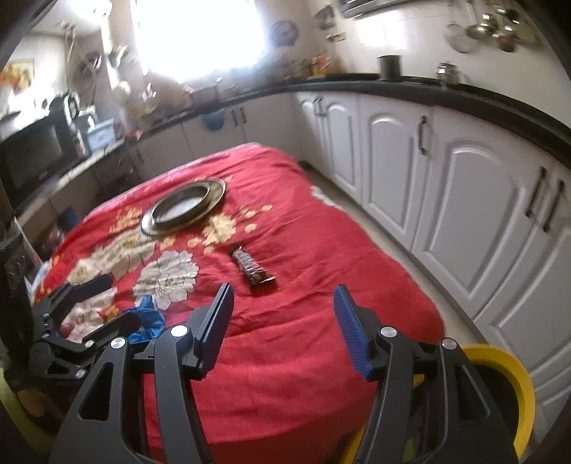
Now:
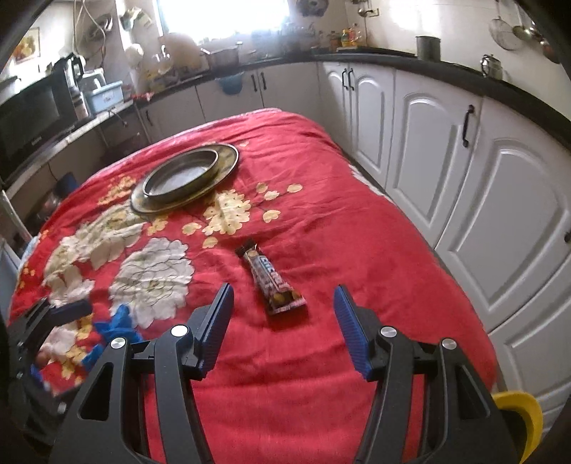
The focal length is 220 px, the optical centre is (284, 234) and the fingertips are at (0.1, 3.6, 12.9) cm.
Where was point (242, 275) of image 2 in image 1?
[232, 266]
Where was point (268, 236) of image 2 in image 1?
[249, 241]
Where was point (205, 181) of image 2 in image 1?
[201, 209]
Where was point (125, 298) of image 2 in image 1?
[146, 293]
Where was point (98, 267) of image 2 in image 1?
[119, 277]
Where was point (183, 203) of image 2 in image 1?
[186, 226]
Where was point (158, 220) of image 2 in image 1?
[168, 238]
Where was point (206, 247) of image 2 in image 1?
[206, 253]
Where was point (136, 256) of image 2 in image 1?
[153, 265]
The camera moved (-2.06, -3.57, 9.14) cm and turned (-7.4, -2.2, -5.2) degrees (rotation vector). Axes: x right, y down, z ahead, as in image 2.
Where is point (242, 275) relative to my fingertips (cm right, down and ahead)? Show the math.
Same point in image 1: (232, 266)
Lens distortion: small
With the camera's turn undone = (232, 266) rotated by (7.4, 2.2, 5.2) degrees = (240, 233)
Disparity in y = 233 − 275 = -42 px
Pixels from centre = 233 − 234 = -1 px
Depth = (focal length × move down − pixels from centre × move ahead) / disparity = (220 × (-3.57) − (-1) × 9.14) / (-42) = (-785.4 − (-9.14)) / (-42) = -776.26 / (-42) = 18.5 cm
Right of the camera = (x − centre x) × depth / focal length = (242 − 284) × 18.5 / 220 = -3.5 cm
Down from the camera = (y − centre y) × depth / focal length = (275 − 234) × 18.5 / 220 = 3.4 cm
From the fingertips = (right, down, depth) − fingertips = (-3.5, 3.4, 18.5) − (0.1, 3.6, 12.9) = (-3.6, -0.2, 5.6) cm
Between the fingers? no
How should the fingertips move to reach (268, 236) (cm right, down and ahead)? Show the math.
Same point in image 1: (249, 241)
Lens distortion: small
With the camera's turn undone = (249, 241) rotated by (7.4, 2.2, 5.2) degrees = (258, 210)
Disparity in y = 210 − 236 = -26 px
Pixels from centre = 210 − 234 = -24 px
Depth = (focal length × move down − pixels from centre × move ahead) / disparity = (220 × (-3.57) − (-24) × 9.14) / (-26) = (-785.4 − (-219.36)) / (-26) = -566.04 / (-26) = 21.8 cm
Right of the camera = (x − centre x) × depth / focal length = (268 − 284) × 21.8 / 220 = -1.6 cm
Down from the camera = (y − centre y) × depth / focal length = (236 − 234) × 21.8 / 220 = 0.2 cm
From the fingertips = (right, down, depth) − fingertips = (-1.6, 0.2, 21.8) − (0.1, 3.6, 12.9) = (-1.7, -3.4, 8.9) cm
Between the fingers? no
